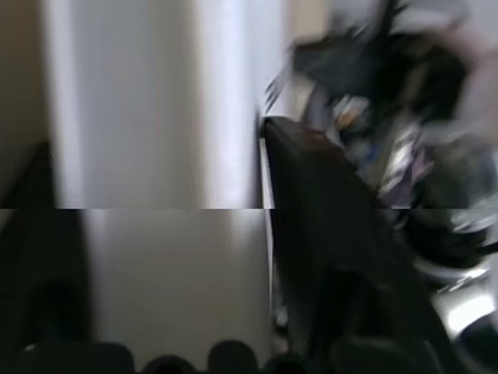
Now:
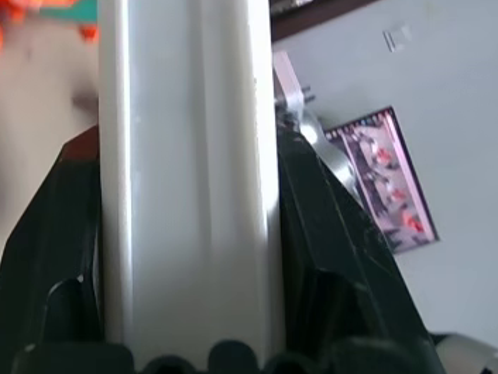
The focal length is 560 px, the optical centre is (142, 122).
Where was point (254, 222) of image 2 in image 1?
moved
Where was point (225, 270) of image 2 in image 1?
moved
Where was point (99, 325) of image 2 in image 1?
on the gripper
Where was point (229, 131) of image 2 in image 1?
moved
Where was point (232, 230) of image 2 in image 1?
moved
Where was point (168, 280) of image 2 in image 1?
moved
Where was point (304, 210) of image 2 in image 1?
on the gripper
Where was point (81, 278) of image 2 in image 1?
on the gripper
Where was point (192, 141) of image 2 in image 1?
moved
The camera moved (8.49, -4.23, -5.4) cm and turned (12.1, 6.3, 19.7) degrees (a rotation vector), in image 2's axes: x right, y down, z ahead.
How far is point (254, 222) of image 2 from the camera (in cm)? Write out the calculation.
Same point in image 1: it moved, so can't triangulate
Depth ≈ 8.9 cm
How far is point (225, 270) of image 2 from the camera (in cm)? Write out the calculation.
Same point in image 1: it moved, so can't triangulate
Depth ≈ 8.8 cm
